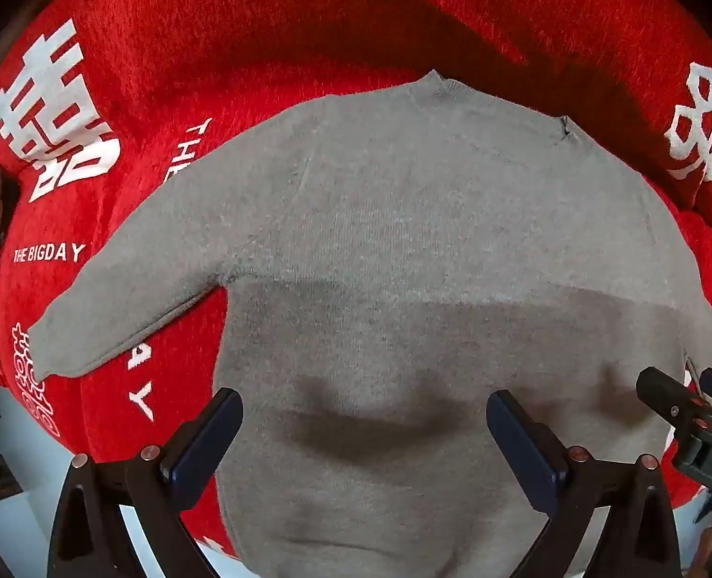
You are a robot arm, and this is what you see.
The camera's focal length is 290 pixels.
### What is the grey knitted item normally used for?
Wearing on the upper body for warmth

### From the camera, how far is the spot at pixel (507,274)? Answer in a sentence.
The spot at pixel (507,274) is at a depth of 17.7 centimetres.

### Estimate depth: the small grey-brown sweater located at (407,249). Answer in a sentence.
The small grey-brown sweater located at (407,249) is at a depth of 18.4 centimetres.

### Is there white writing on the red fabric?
Yes, there is.

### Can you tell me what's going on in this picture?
A grey long-sleeved sweater is spread out on a red fabric with white lettering and Chinese characters, with dark gripper fingers reaching in from the bottom of the view.

